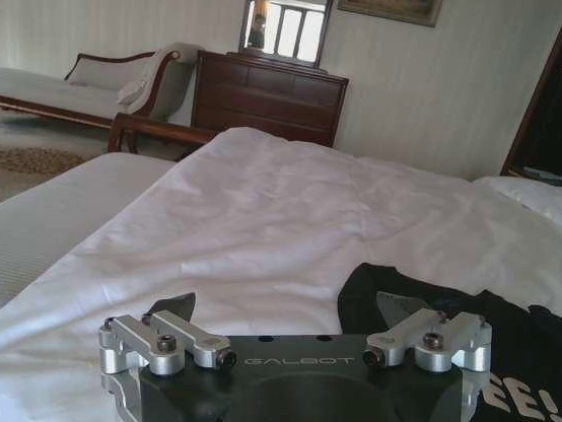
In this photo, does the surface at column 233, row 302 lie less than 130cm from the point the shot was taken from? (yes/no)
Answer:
Yes.
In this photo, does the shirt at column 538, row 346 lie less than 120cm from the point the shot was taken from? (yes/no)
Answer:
Yes.
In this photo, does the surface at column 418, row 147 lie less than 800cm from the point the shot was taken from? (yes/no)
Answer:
Yes.
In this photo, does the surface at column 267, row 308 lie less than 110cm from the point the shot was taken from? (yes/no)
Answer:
Yes.
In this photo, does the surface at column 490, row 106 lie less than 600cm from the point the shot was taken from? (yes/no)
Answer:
Yes.
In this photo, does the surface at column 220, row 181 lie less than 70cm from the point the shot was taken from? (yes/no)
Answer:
No.
